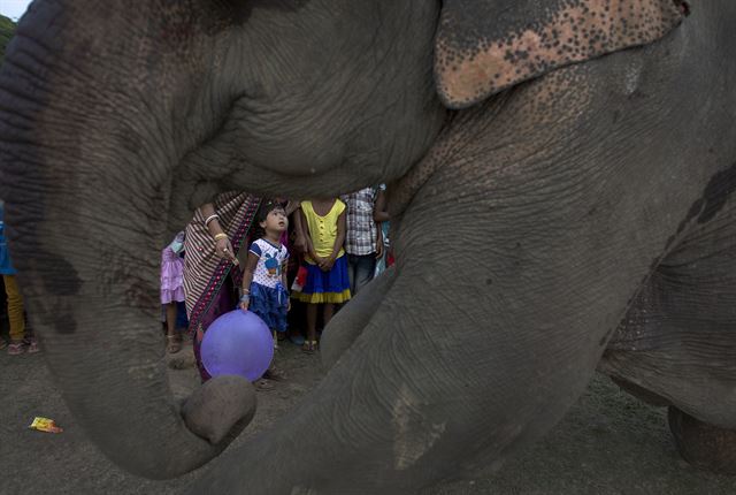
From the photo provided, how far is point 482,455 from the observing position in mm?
1407

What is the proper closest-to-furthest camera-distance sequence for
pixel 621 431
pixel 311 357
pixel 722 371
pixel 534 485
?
pixel 722 371 → pixel 534 485 → pixel 621 431 → pixel 311 357

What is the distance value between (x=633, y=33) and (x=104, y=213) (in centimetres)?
101

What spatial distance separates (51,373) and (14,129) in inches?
17.3

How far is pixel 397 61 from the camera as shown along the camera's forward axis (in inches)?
51.7

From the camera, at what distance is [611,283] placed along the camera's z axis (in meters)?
1.34

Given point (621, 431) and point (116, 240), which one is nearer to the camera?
point (116, 240)

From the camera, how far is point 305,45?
3.99 feet

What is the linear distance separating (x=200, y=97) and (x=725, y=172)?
3.73ft

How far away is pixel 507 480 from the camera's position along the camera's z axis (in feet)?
9.07

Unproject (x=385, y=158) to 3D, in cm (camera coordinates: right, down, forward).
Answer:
(4, -19, 141)

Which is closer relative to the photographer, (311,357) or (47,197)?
(47,197)

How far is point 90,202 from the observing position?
1.10 metres

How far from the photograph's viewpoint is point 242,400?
4.83 feet

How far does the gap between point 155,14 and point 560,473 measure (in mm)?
2539

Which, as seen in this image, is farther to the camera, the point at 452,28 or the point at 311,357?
the point at 311,357

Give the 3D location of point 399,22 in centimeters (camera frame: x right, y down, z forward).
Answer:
(6, -44, 128)

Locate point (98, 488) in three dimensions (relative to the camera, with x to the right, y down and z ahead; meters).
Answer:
(-1.10, 0.98, 2.70)

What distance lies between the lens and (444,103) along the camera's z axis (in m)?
1.28

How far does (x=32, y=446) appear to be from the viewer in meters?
3.05

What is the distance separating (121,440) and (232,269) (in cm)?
304

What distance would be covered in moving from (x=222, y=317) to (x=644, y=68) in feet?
7.65

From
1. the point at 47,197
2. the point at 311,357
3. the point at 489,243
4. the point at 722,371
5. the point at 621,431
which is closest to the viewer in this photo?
the point at 47,197
